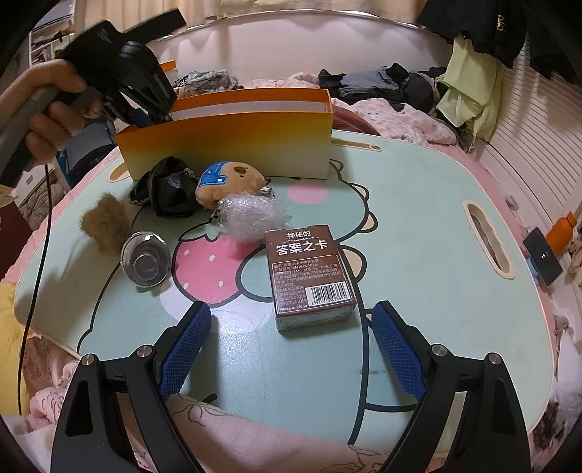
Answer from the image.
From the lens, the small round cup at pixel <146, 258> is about 126 mm away.
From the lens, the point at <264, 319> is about 117 mm away.
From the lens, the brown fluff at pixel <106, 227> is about 125 mm away.
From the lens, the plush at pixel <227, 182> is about 154 mm away.
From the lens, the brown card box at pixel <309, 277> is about 111 mm away.
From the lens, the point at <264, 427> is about 70 mm away.
